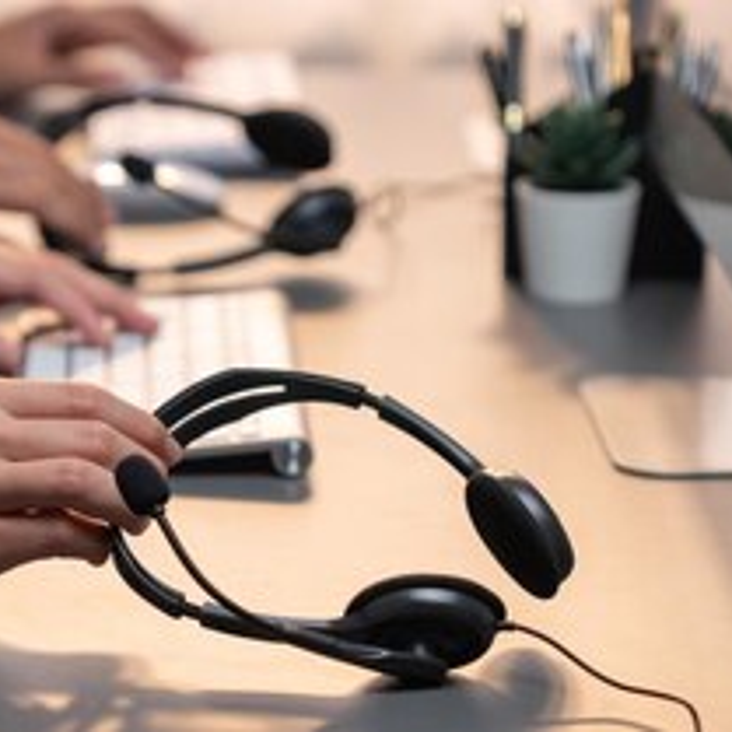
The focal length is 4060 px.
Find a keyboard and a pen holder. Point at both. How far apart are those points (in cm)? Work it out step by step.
Keyboard: at (190, 362), depth: about 191.0 cm
Pen holder: at (653, 204), depth: about 205.8 cm
Difference in the image plane: about 24.4 cm
Depth difference = 205.8 - 191.0 = 14.8 cm
Straight-line distance = sqrt(difference in the image plane^2 + depth difference^2) = sqrt(24.4^2 + 14.8^2) = 28.5 cm
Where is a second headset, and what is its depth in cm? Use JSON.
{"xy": [274, 145], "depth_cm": 221.6}
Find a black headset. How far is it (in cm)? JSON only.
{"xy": [383, 607], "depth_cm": 160.8}
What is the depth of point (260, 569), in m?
1.703
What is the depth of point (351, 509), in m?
1.764
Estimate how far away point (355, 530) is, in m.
1.743
